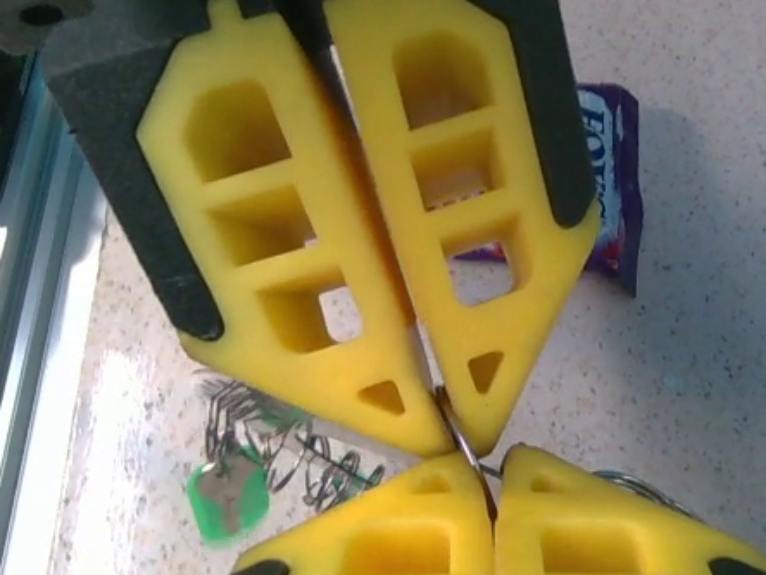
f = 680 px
If the gripper's shell got scuffed by the green tag located at 228,491, which side, right or left in the camera's view, would the scuff most likely be on?
A) left
B) right
Answer: A
Which vertical edge of the frame is not the closest one to the green tag located at 228,491, right or left?
A) right
B) left
Answer: A
